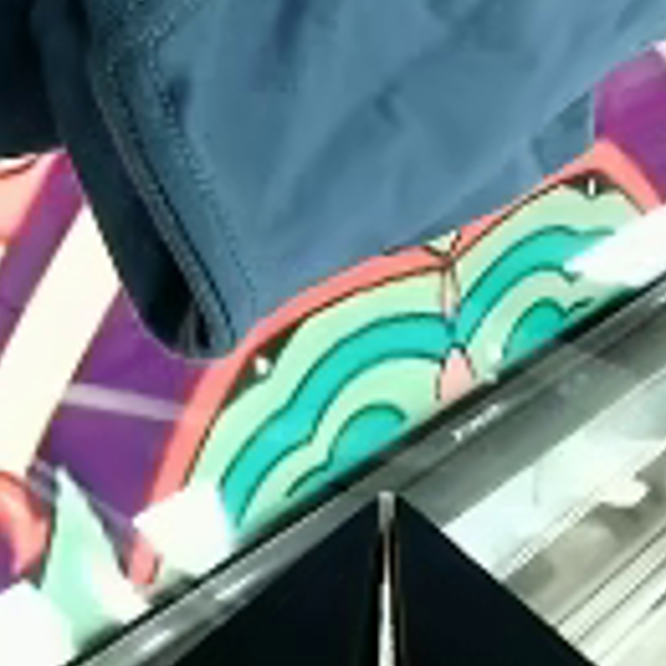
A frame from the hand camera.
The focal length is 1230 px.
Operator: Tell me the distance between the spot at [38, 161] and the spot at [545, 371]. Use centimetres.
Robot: about 24 centimetres
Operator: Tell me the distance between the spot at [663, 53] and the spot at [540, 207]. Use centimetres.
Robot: about 9 centimetres
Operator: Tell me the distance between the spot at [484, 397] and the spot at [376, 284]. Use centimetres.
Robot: about 8 centimetres
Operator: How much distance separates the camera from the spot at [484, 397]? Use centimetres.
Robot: about 45 centimetres
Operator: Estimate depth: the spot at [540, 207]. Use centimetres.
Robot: about 44 centimetres
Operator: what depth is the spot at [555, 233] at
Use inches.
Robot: about 18 inches
